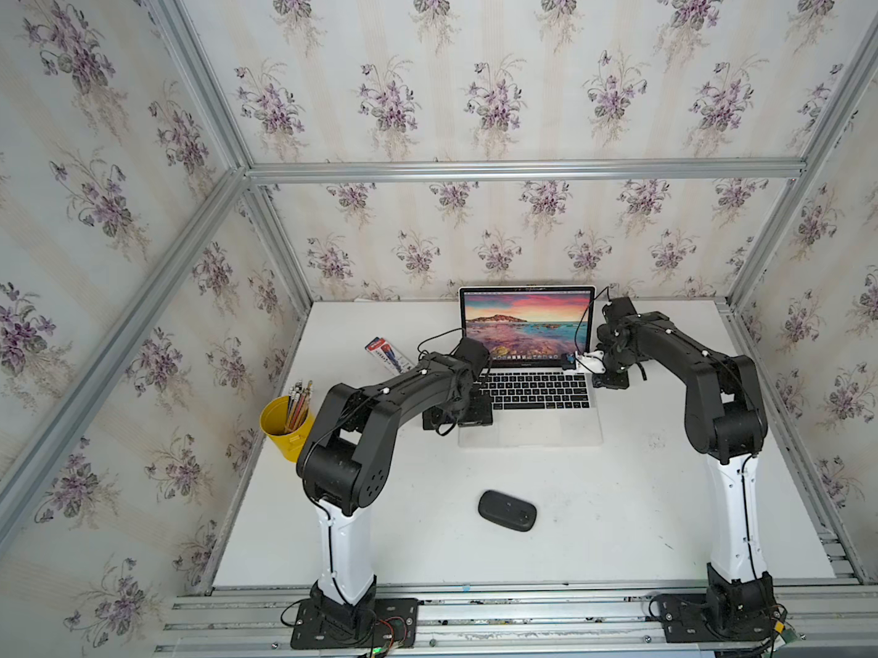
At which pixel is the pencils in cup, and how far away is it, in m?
(299, 401), 0.840 m
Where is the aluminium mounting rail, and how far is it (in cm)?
(193, 626), 75.3 cm
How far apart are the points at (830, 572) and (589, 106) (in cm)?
97.7
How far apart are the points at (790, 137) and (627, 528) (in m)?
0.87
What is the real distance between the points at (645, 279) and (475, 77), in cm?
67.1
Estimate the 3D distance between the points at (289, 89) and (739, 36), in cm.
83.8
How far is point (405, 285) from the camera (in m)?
1.23
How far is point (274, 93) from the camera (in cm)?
86.2
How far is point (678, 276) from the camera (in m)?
1.23
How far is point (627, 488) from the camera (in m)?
0.90
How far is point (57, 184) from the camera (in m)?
0.58
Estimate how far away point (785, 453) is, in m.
0.97
